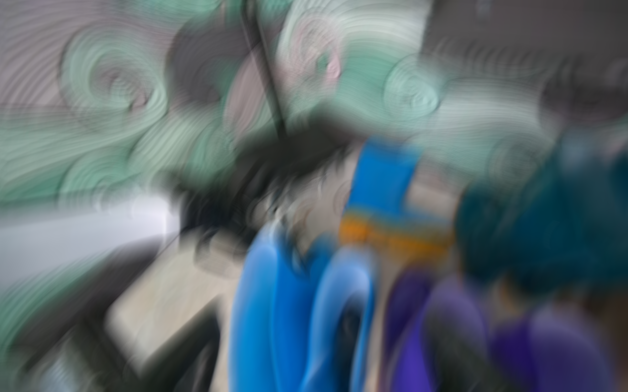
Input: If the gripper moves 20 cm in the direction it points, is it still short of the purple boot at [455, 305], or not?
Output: No.
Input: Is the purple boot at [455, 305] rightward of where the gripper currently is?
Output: Yes.
